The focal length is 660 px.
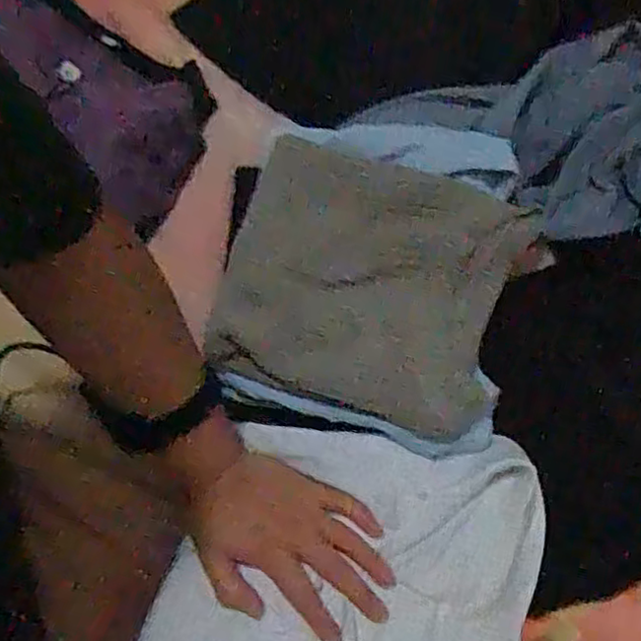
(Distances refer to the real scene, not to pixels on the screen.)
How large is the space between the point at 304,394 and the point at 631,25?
0.426 metres

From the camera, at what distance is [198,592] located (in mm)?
478

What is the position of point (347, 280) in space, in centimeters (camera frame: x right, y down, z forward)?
(2.3, -2.9, 51.8)

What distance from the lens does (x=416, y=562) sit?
0.474m

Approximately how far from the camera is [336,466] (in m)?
0.507

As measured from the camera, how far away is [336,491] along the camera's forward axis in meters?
0.502

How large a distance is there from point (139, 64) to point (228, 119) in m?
0.094

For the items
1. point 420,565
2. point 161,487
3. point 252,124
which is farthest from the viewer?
point 252,124

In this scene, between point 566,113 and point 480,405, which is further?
point 566,113

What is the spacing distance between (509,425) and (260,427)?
0.200 m

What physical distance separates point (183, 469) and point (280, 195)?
0.226 meters

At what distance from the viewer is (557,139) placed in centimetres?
56.4

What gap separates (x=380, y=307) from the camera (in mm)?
514

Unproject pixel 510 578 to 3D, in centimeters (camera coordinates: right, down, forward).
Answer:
(14.3, 19.4, 46.7)

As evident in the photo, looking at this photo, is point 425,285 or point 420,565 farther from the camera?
point 425,285

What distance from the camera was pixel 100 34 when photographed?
25.87 inches

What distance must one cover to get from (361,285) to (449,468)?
6.18 inches

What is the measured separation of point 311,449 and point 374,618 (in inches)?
5.34

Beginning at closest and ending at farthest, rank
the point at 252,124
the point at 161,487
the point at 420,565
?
the point at 420,565, the point at 161,487, the point at 252,124

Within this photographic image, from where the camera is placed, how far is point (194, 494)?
517 mm

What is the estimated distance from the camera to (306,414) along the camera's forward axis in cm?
51.7

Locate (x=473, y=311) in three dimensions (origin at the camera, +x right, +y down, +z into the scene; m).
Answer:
(0.125, -0.006, 0.526)

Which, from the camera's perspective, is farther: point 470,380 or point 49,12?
point 49,12
